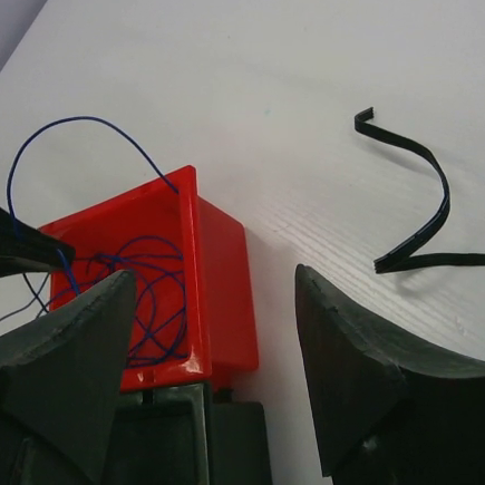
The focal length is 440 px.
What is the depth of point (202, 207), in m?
0.264
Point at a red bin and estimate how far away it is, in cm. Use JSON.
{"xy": [216, 348], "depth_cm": 23.2}
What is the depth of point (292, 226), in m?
0.299
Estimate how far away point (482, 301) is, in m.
0.225
